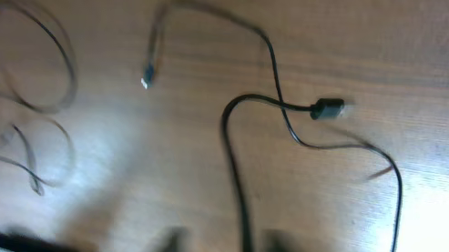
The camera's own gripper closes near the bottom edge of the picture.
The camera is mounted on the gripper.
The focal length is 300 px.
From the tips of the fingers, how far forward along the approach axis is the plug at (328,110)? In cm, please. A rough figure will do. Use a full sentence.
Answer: In the gripper's forward direction, the gap from the tips to the plug at (328,110) measures 21 centimetres.
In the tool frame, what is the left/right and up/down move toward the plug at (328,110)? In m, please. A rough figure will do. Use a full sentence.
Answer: The in-plane displacement from the gripper axis to the plug at (328,110) amounts to 0.10 metres right and 0.03 metres down.
